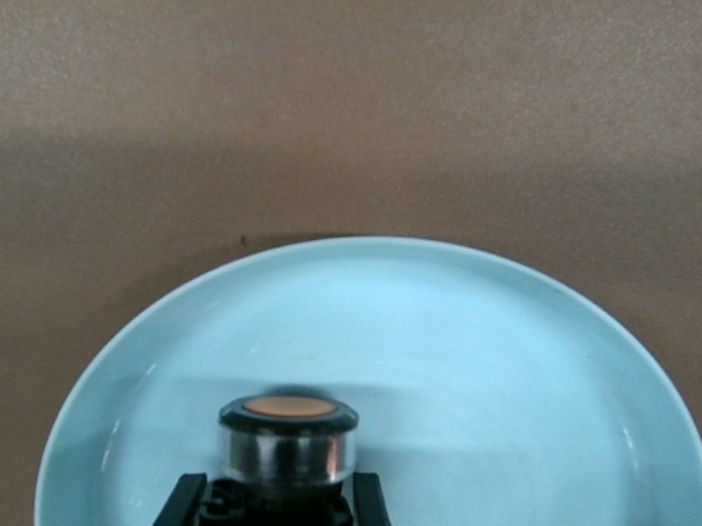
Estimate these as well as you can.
**Question:** Can you tell how far the spot at pixel 585,342 is from the camera? Tell me briefly.
**Answer:** About 5.6 in from the camera.

**Question:** Depth to the spot at pixel 303,190, please. Tell me briefly.
**Answer:** About 5.6 in.

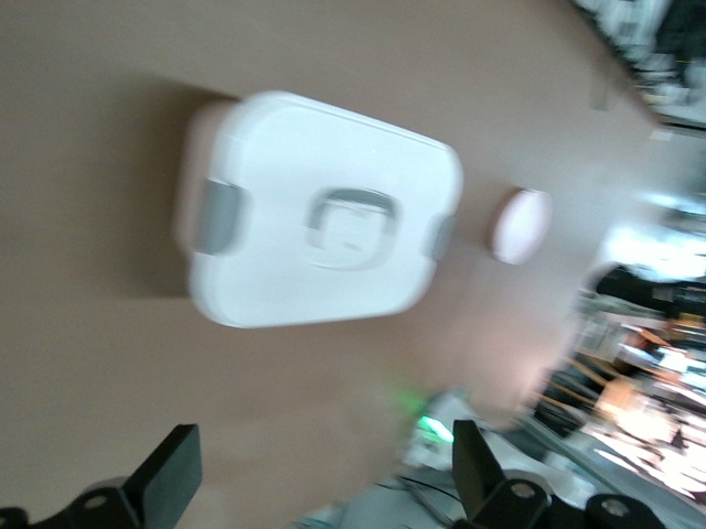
**Question:** Can you tell how far the spot at pixel 368,139 is from the camera? Tell me briefly.
**Answer:** About 17.3 in from the camera.

**Question:** Depth to the spot at pixel 481,301, please. Tell me briefly.
**Answer:** About 42.8 in.

